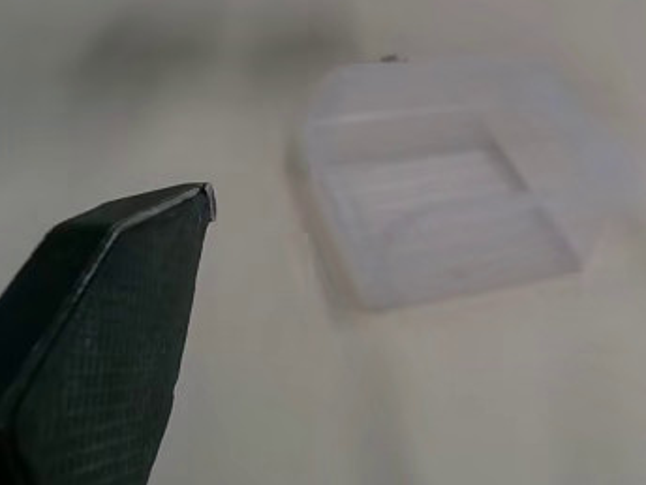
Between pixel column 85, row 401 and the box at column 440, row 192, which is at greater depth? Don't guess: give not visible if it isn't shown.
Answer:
the box at column 440, row 192
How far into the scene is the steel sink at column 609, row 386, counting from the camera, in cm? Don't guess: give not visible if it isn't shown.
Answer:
not visible
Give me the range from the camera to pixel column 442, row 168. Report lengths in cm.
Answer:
34.2 centimetres
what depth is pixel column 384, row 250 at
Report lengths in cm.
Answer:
30.0 centimetres
